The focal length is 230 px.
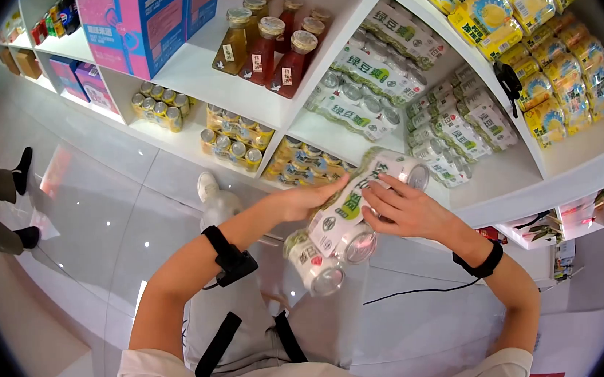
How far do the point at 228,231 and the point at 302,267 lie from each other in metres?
0.117

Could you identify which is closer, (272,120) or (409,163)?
(409,163)

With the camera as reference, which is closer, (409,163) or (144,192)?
(409,163)

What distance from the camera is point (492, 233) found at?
3.873 ft

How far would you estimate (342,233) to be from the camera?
1.000ft

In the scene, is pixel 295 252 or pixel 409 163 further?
pixel 295 252

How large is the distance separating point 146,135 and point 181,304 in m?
0.901

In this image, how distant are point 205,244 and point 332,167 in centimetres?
50.7

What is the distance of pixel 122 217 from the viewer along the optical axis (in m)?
0.768

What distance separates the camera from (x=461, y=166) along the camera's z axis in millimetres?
636

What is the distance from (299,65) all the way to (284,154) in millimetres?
288

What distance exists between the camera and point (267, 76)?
0.530 meters

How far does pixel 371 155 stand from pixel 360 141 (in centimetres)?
27.7

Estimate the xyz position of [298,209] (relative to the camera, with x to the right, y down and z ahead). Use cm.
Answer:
(-0.5, 3.4, 35.4)

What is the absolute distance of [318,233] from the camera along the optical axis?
0.335m

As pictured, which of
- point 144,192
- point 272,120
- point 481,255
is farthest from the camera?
point 144,192

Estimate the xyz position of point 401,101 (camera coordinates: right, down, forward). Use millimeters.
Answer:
(269, -233, 529)

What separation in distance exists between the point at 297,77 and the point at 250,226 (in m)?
0.403

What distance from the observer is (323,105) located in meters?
0.556

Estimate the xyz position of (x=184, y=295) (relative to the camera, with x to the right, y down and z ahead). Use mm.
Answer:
(-149, 136, 232)

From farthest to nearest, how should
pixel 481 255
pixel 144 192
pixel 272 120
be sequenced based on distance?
pixel 144 192 → pixel 272 120 → pixel 481 255

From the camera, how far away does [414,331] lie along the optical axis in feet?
4.108

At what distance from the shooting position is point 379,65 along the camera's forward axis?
17.93 inches
